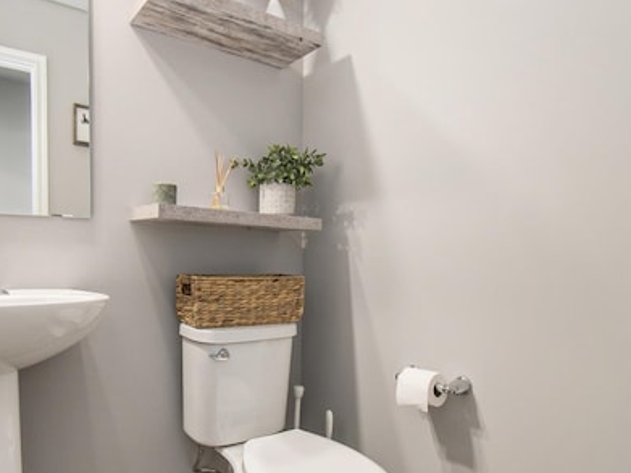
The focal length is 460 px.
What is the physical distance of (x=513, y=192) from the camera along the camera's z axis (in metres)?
1.31

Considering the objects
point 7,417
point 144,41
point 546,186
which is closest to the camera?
point 7,417

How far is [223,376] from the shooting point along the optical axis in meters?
1.39

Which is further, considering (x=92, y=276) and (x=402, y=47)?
(x=402, y=47)

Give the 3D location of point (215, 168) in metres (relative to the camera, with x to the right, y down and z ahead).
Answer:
(-0.36, -0.24, 1.65)

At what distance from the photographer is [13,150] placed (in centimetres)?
124

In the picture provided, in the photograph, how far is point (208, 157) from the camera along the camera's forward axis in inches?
64.4

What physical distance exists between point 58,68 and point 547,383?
1584 mm

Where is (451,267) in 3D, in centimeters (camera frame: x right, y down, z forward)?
(39, 10, 143)

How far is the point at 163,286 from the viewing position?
4.90 feet

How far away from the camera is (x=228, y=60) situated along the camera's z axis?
1.71m

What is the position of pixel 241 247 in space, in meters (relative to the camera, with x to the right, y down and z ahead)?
(-0.28, 0.04, 1.71)

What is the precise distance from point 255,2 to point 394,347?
4.44ft

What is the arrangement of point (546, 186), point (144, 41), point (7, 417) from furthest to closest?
point (144, 41), point (546, 186), point (7, 417)

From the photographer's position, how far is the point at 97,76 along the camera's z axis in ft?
4.55

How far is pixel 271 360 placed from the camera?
4.90 feet

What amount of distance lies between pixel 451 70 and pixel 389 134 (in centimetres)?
26

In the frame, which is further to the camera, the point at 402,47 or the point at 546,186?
the point at 402,47

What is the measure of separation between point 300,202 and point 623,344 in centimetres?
114

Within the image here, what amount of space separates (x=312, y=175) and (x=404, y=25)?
59 cm

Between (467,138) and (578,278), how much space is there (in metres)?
0.48

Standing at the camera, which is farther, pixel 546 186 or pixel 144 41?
pixel 144 41

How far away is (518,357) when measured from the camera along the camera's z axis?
4.16ft
